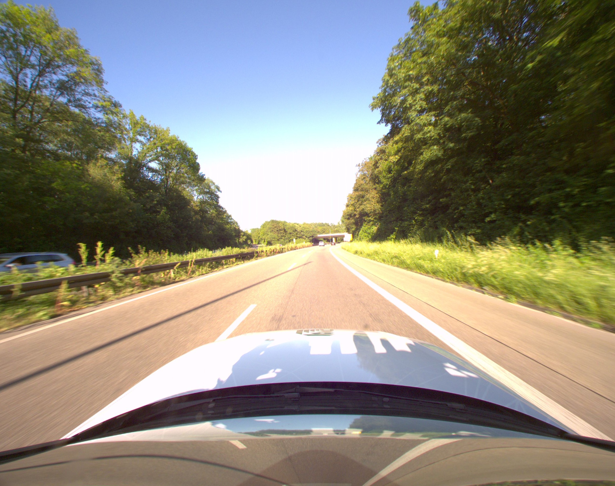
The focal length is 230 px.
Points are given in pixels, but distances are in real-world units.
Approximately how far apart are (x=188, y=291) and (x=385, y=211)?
2836 centimetres

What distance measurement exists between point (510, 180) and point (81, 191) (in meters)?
32.9

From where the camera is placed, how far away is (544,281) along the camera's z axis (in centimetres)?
527

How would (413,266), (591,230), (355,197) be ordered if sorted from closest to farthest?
(591,230)
(413,266)
(355,197)

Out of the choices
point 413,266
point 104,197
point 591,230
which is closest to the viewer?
point 591,230

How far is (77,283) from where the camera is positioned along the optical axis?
5.98 m

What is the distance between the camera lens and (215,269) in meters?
13.4

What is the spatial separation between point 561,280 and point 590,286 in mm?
417

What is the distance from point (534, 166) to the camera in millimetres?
9610

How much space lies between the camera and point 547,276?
5.26 meters

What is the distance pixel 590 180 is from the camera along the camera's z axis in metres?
7.36

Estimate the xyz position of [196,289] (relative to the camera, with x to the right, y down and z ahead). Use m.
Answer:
(-3.94, 1.63, 7.88)

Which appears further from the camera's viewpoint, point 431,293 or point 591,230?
point 591,230

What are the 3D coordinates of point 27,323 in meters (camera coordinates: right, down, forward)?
(-5.63, 1.60, 4.55)

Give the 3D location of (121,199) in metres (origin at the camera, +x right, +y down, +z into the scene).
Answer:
(-21.03, -4.56, 25.41)

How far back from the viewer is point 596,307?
14.0ft

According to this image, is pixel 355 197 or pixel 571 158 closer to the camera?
pixel 571 158

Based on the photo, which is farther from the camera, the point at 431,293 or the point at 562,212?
the point at 562,212

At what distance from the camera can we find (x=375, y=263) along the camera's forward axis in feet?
53.8

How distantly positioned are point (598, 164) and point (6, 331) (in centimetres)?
1584

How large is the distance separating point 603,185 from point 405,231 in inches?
644

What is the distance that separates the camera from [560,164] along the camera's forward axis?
8.50 metres

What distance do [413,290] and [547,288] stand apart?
2973mm
